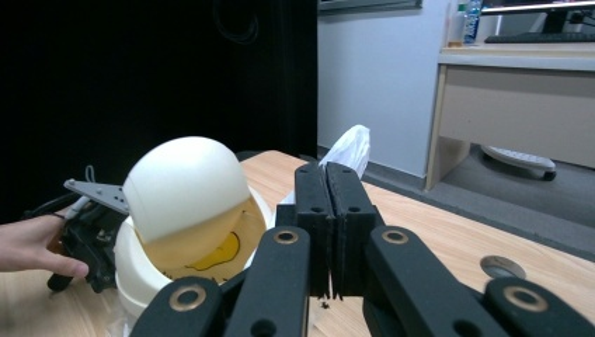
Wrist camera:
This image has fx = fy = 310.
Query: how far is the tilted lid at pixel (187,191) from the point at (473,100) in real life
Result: Somewhere around 150.5 cm.
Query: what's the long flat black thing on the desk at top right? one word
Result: Keyboard
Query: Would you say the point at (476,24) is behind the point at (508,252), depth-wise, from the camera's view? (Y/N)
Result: Y
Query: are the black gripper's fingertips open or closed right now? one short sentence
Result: The gripper's fingertips are closed together.
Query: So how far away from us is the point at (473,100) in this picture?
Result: That's 138.5 cm.
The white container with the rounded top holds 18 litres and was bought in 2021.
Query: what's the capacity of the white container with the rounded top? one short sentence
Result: It holds 18 litres.
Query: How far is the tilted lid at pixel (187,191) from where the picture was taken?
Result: Around 21.8 cm.
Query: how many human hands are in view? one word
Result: One
